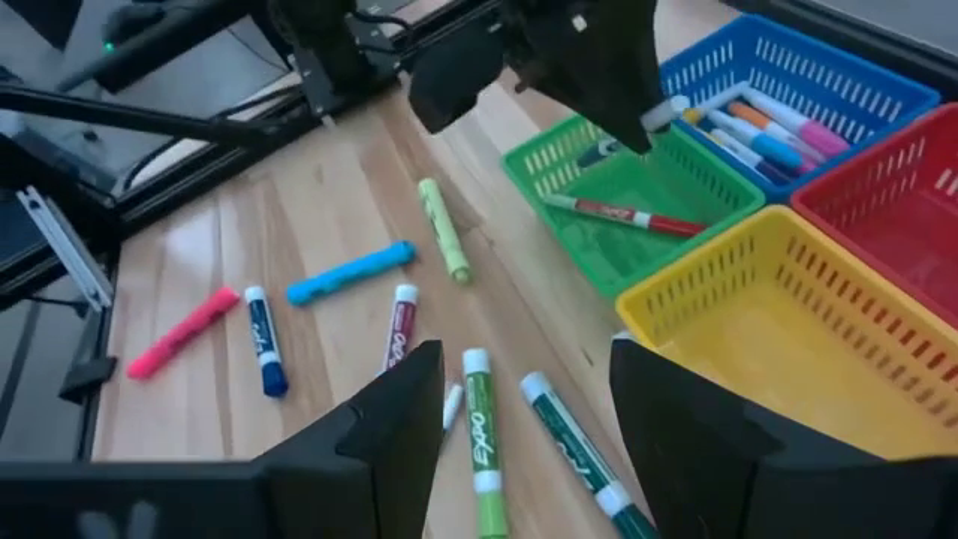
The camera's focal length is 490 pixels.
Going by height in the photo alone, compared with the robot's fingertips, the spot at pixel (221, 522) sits lower.
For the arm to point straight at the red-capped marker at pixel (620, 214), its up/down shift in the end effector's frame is 3.1 cm down.
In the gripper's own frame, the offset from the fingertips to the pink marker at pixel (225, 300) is 25.4 cm left, 13.0 cm down and 32.4 cm forward.
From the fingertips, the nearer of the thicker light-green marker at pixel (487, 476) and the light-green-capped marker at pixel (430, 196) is the thicker light-green marker.
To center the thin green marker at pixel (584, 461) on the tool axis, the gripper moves 4.7 cm right and 13.9 cm down.
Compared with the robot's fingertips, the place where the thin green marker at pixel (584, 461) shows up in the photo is lower.
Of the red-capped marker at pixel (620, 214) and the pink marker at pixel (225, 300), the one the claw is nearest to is the red-capped marker.
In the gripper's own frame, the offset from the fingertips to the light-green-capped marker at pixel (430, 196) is 5.7 cm left, 3.4 cm down and 33.6 cm forward.
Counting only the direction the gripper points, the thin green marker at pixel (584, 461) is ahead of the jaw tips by 12.2 cm.
